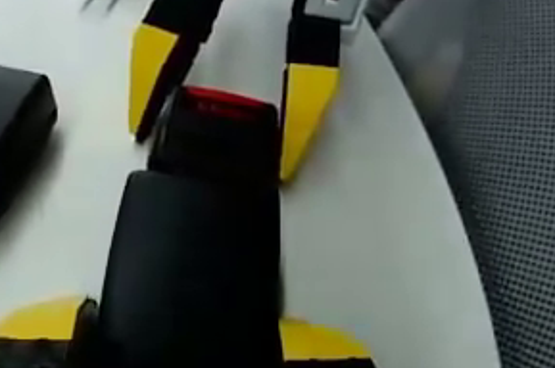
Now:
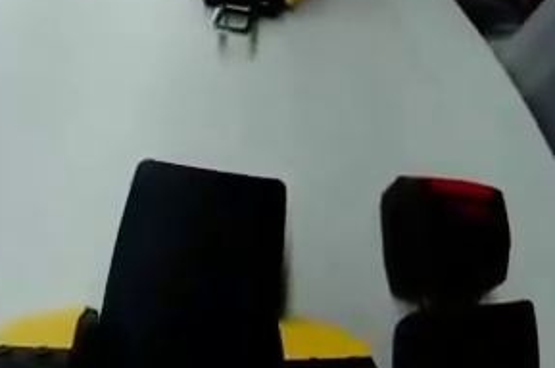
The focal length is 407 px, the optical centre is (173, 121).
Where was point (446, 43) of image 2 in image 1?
hidden
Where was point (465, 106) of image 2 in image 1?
hidden
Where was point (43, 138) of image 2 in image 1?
out of view
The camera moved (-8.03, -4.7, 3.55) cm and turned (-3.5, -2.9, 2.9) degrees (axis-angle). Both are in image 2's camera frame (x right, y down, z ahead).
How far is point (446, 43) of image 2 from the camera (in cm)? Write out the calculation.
Match in image 1: hidden, so can't triangulate
Depth by eye ~ 25.0 cm
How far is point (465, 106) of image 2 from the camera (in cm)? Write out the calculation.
Match in image 1: hidden, so can't triangulate
Depth by eye ~ 20.5 cm
